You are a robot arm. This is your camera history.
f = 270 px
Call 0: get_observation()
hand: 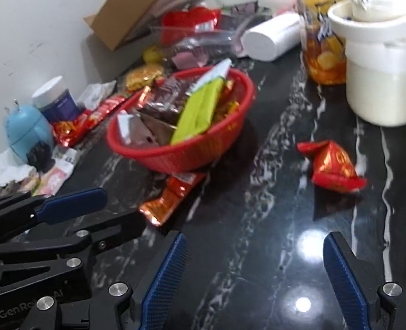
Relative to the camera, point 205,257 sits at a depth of 0.22 meters.
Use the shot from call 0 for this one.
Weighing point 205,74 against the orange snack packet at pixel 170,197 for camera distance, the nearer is the orange snack packet at pixel 170,197.
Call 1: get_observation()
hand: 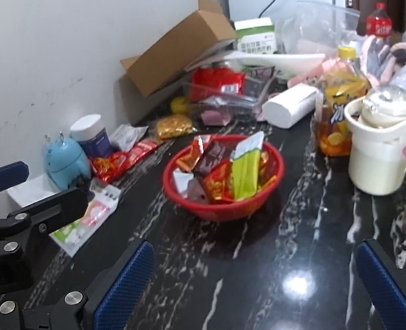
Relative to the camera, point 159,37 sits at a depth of 0.78 meters.
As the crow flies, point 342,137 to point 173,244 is 0.33 meters.
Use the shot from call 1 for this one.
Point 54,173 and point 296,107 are 0.51 meters apart.
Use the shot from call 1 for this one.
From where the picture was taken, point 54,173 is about 0.46 meters away.
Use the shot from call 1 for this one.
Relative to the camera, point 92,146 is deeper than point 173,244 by 0.17 meters.
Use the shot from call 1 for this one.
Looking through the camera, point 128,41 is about 0.67 meters away.
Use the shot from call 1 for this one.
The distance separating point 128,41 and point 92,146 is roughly 0.32 meters.
